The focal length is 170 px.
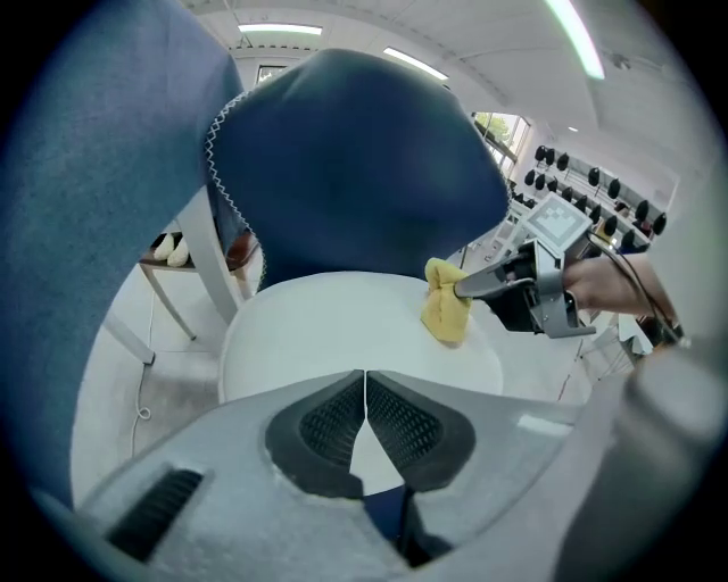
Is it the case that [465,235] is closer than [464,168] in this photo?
No

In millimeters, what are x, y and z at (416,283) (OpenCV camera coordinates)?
(107, -8, 344)

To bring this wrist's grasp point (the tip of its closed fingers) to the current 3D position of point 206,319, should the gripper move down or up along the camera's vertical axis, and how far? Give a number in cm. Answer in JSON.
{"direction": "down", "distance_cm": 11.6}

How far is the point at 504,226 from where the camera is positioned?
2.249 m

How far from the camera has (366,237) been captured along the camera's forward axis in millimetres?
283

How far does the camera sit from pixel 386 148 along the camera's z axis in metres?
0.200

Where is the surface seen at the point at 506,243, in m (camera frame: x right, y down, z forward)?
(1.469, -0.455, 1.448)

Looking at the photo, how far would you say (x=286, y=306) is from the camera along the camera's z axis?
23.5cm

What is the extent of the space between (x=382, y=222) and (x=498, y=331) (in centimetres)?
121.7

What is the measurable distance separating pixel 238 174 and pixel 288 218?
92 millimetres

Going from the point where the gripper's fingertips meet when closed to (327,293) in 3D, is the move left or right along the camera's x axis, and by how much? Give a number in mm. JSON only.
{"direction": "left", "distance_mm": 68}

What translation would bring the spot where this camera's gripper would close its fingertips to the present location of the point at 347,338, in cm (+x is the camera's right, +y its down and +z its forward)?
(-3.1, 1.6, 11.8)

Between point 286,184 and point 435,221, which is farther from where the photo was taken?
point 435,221

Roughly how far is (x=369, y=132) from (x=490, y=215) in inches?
10.07

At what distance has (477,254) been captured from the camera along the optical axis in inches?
75.50

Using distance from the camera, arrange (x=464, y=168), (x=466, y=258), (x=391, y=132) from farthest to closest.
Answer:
(x=466, y=258) > (x=464, y=168) > (x=391, y=132)

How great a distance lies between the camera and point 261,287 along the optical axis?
0.300 metres

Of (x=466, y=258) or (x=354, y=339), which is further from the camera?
(x=466, y=258)

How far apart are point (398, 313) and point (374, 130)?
27.6cm

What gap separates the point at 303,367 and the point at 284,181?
237 millimetres

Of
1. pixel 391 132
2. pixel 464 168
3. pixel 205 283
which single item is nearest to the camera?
pixel 391 132

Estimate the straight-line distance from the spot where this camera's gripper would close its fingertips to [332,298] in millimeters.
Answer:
172

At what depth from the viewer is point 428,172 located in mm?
222

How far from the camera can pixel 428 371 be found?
215mm

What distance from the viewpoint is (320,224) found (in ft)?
0.822

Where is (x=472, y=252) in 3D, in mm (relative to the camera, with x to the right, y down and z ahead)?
(1334, -431, 1897)

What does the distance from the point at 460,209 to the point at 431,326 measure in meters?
0.210
